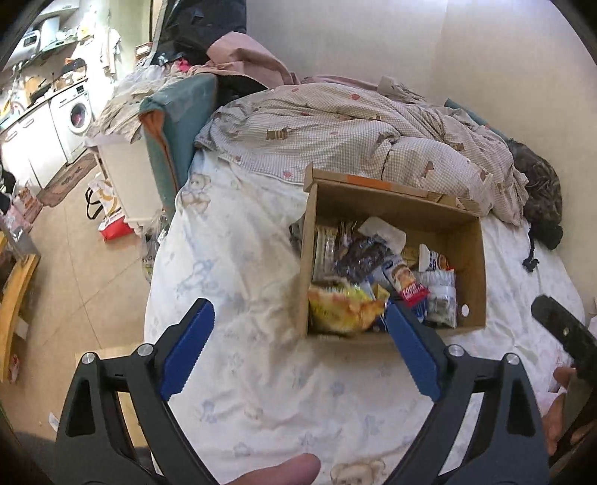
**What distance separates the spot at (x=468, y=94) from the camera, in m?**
Around 1.012 m.

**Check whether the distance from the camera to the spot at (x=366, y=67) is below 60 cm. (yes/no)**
No

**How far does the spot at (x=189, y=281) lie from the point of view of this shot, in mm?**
Its depth is about 329 mm.

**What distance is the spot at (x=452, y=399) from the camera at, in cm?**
I'd estimate 4.4 cm.

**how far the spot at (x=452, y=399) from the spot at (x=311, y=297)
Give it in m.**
Best guess: 0.189 m.

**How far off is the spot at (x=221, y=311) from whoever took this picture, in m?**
Its depth is about 0.303 m.

